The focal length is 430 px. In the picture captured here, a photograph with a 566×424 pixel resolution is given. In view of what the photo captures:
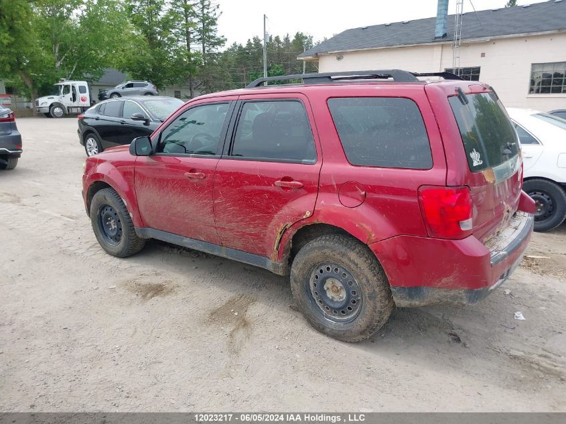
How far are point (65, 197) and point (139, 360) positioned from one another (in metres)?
5.69

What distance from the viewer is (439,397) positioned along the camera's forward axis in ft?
9.02

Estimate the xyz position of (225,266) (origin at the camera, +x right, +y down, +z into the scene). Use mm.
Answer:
(-637, 600, 4801)

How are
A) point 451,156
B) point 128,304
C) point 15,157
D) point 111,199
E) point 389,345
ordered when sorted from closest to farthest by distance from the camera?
point 451,156 → point 389,345 → point 128,304 → point 111,199 → point 15,157

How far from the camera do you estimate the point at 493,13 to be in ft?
68.6

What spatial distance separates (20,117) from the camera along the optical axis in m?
30.5

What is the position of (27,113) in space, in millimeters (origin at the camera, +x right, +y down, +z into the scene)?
(-19129, -7361, 32469)

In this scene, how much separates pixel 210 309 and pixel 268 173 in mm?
1354

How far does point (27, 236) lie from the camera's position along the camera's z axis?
5.84 m

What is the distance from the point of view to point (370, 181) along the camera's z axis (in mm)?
2953

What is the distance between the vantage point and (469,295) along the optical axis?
2838 mm

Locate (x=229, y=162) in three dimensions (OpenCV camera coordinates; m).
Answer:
(-0.46, -0.43, 3.77)

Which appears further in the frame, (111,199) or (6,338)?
(111,199)

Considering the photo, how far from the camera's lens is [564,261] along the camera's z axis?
4914 mm

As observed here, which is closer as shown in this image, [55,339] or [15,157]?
[55,339]

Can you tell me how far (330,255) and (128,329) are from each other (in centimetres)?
178

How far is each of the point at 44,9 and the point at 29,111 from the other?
758cm

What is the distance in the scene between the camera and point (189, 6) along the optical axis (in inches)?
1812

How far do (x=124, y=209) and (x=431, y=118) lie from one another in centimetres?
342

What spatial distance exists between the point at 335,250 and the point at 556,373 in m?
1.72

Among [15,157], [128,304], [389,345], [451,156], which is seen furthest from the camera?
[15,157]

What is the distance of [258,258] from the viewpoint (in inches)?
148

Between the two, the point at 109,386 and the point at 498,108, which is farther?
the point at 498,108
